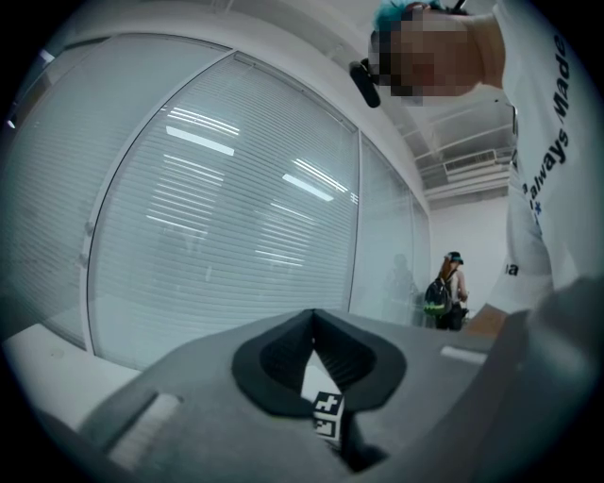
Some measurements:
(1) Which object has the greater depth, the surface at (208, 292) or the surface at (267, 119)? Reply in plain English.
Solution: Between the surface at (208, 292) and the surface at (267, 119), the greater distance from the camera belongs to the surface at (267, 119).
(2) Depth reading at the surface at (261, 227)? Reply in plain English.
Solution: The camera sees the surface at (261, 227) at a depth of 62.4 centimeters.
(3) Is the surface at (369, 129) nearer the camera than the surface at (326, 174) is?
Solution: no
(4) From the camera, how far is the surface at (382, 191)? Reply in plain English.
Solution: Relative to the camera, the surface at (382, 191) sits at a depth of 133.9 centimeters.
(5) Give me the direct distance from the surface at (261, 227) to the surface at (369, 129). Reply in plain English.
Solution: The distance from the surface at (261, 227) to the surface at (369, 129) is 189.4 centimeters.
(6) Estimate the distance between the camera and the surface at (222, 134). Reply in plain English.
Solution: The distance from the camera to the surface at (222, 134) is 53.6 centimeters.
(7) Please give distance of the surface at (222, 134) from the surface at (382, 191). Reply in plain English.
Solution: Measured in 3D, the distance from the surface at (222, 134) to the surface at (382, 191) is 146.5 centimeters.
